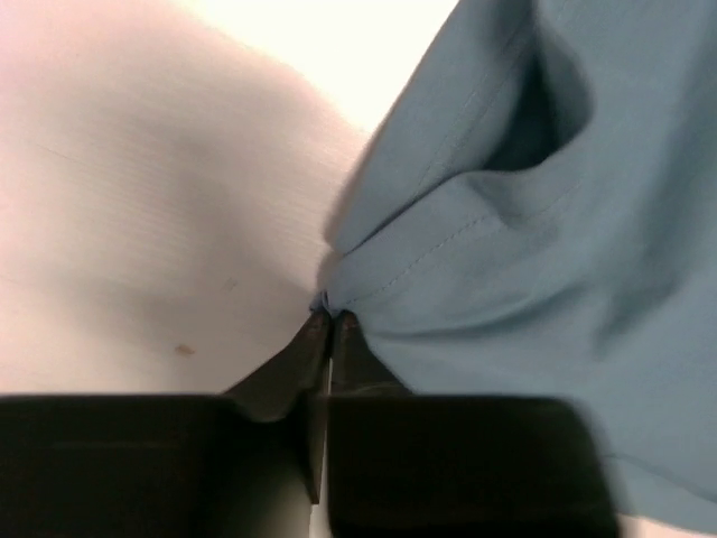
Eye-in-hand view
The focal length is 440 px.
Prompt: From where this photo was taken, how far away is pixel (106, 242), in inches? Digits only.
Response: 5.1

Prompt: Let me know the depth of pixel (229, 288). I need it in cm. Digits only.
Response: 14.2

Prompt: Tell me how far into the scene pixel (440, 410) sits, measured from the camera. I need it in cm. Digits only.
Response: 3.4

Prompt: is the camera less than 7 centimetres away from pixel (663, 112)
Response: no

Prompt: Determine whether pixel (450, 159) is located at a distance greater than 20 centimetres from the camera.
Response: no

